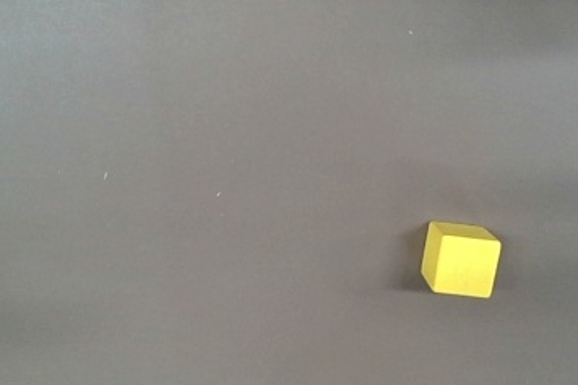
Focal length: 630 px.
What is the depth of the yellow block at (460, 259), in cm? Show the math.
Actual size ≈ 6.1 cm
Opposite edges: (457, 293), (465, 224)
Size in pixels = √((465 − 457)² + (293 − 224)²) = 69 px
Distance from the camera = focal length × actual size ÷ size in pixels = 630 × 6.1 ÷ 69 = 55.7 cm
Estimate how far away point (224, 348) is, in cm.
58.7
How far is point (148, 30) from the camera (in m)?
0.518
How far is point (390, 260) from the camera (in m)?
0.567
